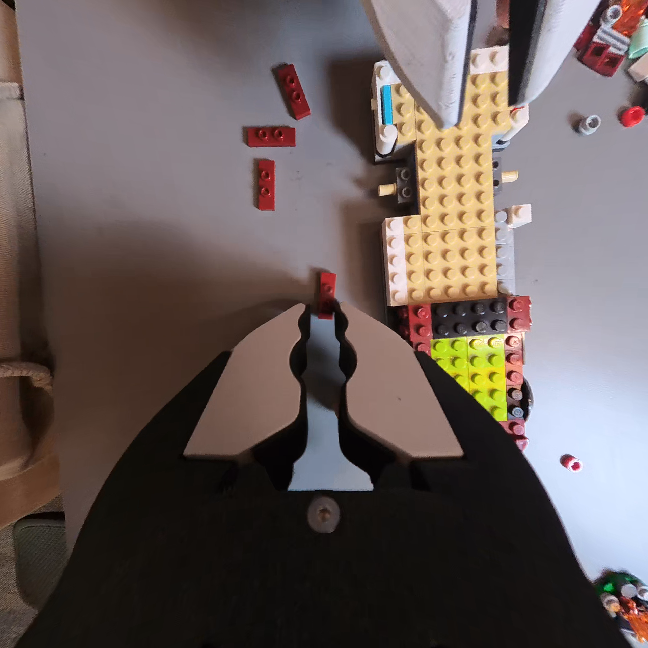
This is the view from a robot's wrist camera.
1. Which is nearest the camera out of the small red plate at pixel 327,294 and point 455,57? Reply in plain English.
Point 455,57 is closer.
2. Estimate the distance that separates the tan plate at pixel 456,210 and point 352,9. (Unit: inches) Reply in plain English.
roughly 4.5 in
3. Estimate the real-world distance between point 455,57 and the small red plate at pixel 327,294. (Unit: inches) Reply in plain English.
About 3.8 in apart.
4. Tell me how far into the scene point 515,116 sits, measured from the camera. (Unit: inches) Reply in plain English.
Depth: 4.6 in.
